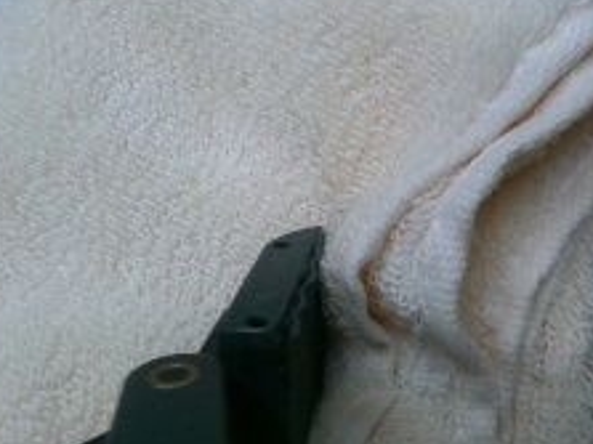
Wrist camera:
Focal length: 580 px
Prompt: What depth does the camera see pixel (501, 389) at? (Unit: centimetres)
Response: Approximately 7.0 centimetres.

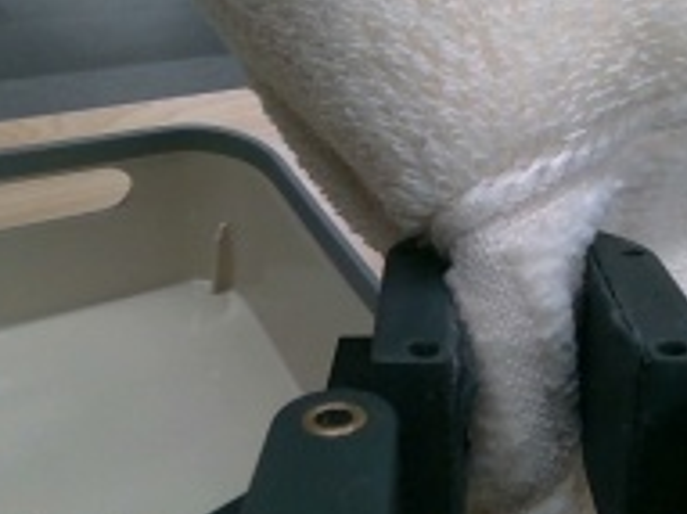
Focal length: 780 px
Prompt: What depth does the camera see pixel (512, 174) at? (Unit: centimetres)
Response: Approximately 9.3 centimetres.

